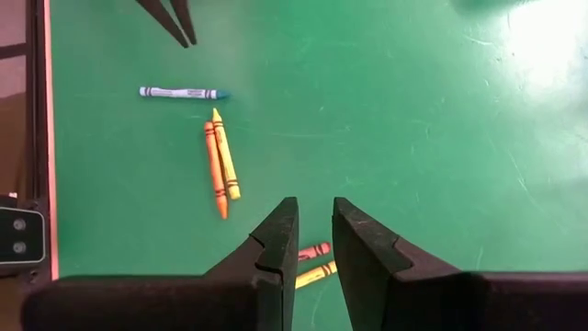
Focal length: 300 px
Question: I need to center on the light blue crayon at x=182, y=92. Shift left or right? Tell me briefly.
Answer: Should be left.

